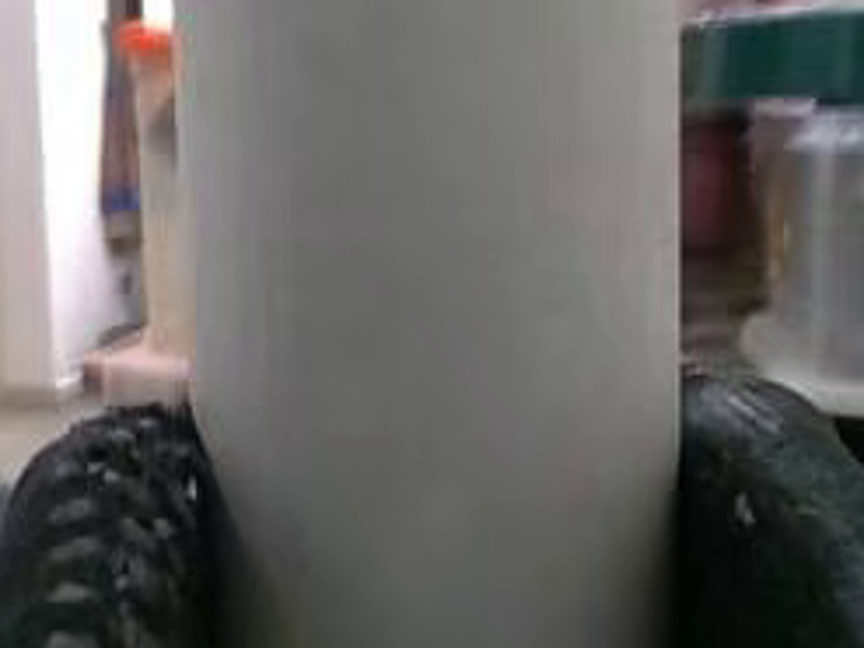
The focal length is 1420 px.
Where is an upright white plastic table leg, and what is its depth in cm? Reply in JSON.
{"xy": [414, 243], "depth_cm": 7.9}
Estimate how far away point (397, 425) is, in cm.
8.1
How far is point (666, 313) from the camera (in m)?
0.087
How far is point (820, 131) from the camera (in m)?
0.614
